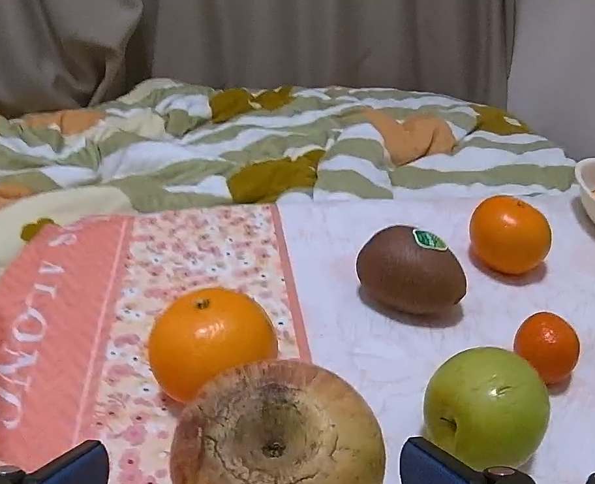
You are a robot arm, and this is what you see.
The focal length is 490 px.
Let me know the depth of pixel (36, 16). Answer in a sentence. Measured from the camera, pixel (36, 16) is 111.0 centimeters away.
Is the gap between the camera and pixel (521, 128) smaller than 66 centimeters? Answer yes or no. no
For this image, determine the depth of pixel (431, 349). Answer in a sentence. Pixel (431, 349) sits 25.2 centimeters from the camera.
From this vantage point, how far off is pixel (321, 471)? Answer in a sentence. From the lens, pixel (321, 471) is about 13.1 centimeters away.
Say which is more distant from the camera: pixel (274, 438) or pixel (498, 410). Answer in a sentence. Ranking pixel (274, 438) and pixel (498, 410) by depth, the farther comes out as pixel (498, 410).
